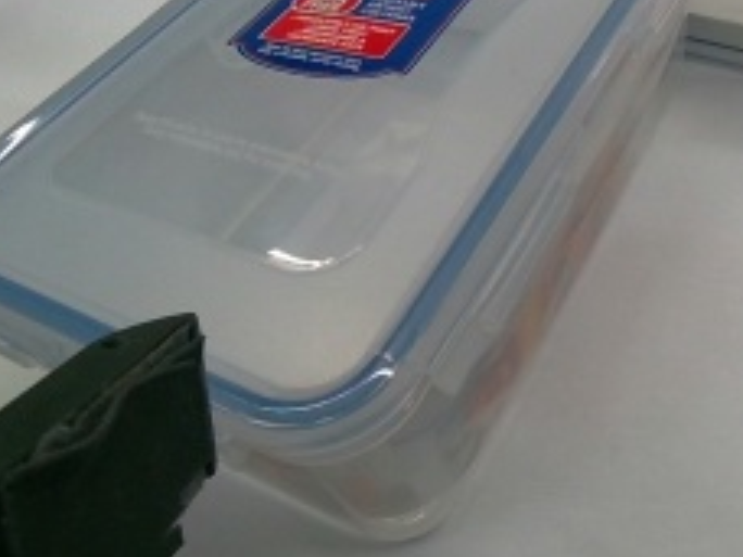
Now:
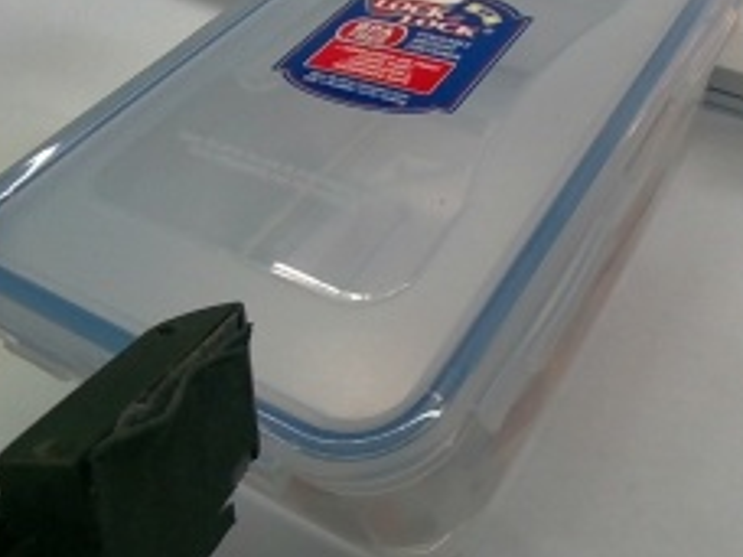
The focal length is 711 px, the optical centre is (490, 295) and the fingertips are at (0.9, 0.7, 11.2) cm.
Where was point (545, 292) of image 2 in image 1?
[500, 248]
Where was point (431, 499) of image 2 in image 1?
[404, 468]
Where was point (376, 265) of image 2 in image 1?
[328, 232]
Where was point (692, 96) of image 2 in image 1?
[659, 42]
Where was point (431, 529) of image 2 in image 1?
[410, 499]
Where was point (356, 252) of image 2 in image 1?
[309, 221]
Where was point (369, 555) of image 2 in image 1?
[349, 527]
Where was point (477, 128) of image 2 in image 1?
[435, 91]
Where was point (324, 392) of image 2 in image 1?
[274, 362]
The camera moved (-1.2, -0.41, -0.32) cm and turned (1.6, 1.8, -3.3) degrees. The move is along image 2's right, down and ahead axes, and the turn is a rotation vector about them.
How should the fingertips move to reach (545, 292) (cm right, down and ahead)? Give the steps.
In image 1: (500, 248)
Lens distortion: small
Corrected for the turn = (500, 248) rotated by (-1.6, -1.8, 3.3) degrees = (480, 268)
Disparity in x = 480 - 545 = -65 px
Pixels from centre = 480 - 490 = -10 px
Depth = (focal length × move right - pixels from centre × move ahead) / disparity = (711 × (-1.2) - (-10) × (-0.32)) / (-65) = (-853.2 - 3.2) / (-65) = -856.4 / (-65) = 13.2 cm
Right of the camera = (x - centre x) × depth / focal length = (545 - 490) × 13.2 / 711 = 1.0 cm
Down from the camera = (y - centre y) × depth / focal length = (292 - 295) × 13.2 / 711 = -0.1 cm
Offset = (right, down, depth) - fingertips = (1.0, -0.1, 13.2) - (0.9, 0.7, 11.2) = (0.1, -0.8, 2.0) cm
Is that point where the fingertips would close? no
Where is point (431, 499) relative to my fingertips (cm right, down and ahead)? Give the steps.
In image 1: (404, 468)
Lens distortion: small
Corrected for the turn = (404, 468) rotated by (-1.6, -1.8, 3.3) degrees = (370, 484)
Disparity in x = 370 - 431 = -61 px
Pixels from centre = 370 - 490 = -120 px
Depth = (focal length × move right - pixels from centre × move ahead) / disparity = (711 × (-1.2) - (-120) × (-0.32)) / (-61) = (-853.2 - 38.4) / (-61) = -891.6 / (-61) = 14.6 cm
Right of the camera = (x - centre x) × depth / focal length = (431 - 490) × 14.6 / 711 = -1.2 cm
Down from the camera = (y - centre y) × depth / focal length = (499 - 295) × 14.6 / 711 = 4.2 cm
Offset = (right, down, depth) - fingertips = (-1.2, 4.2, 14.6) - (0.9, 0.7, 11.2) = (-2.1, 3.5, 3.4) cm
Is that point where the fingertips would close? no
